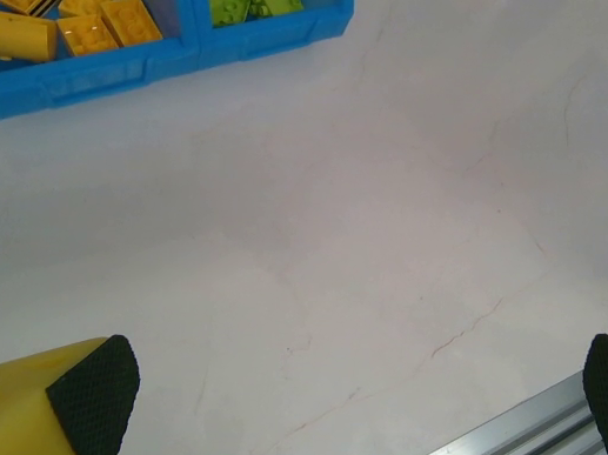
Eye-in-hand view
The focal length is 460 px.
Laterally, the tray seen at x=280, y=24 lies away from the gripper tips by 2.5 in to the left.
Taken left-right from the claw, the aluminium rail seen at x=586, y=435 is located 8.1 in to the right.
In the end effector frame, the vertical misalignment between the approach axis and the aluminium rail seen at x=586, y=435 is 12.0 in down.
Projected onto the approach axis, the distance from the fingertips to the aluminium rail seen at x=586, y=435 comes to 8.0 in.
